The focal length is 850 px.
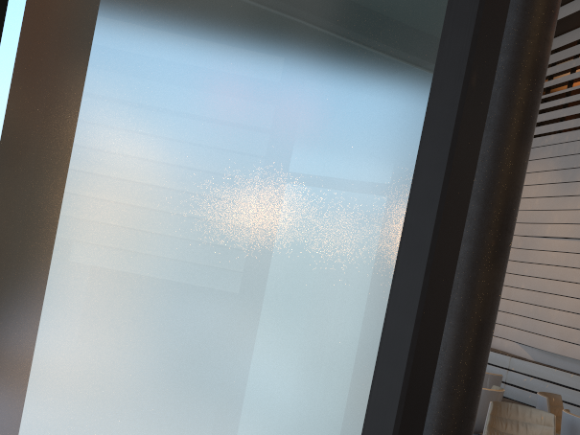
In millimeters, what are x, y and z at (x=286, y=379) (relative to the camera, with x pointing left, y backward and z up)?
(3, -685, -132)

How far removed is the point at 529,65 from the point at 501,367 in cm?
686

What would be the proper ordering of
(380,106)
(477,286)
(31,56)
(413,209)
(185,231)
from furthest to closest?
(477,286)
(31,56)
(185,231)
(380,106)
(413,209)

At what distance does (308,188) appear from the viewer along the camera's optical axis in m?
0.70

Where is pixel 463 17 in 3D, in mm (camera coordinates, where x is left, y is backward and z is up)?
(-121, -616, 140)

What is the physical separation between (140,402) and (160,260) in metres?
0.13

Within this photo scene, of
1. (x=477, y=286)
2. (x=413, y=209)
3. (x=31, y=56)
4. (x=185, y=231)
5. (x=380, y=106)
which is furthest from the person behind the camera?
(x=477, y=286)

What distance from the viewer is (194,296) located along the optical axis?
0.74 metres

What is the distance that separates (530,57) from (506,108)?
0.33 m

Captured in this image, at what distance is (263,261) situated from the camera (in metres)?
0.71

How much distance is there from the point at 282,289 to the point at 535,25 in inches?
193

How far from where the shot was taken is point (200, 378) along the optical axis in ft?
2.38

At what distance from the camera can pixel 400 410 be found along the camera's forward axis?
1.97ft

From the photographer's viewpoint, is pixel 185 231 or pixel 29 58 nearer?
pixel 185 231

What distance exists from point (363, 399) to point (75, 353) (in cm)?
30

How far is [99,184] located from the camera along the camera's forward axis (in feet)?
2.62

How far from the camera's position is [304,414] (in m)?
0.67

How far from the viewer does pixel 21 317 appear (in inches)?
32.0

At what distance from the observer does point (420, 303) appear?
0.60 meters

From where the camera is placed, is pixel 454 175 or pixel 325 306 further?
pixel 325 306

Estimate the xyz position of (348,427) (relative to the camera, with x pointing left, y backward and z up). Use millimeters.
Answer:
(-45, -652, -162)

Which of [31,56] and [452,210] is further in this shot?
[31,56]

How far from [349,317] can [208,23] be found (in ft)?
0.98
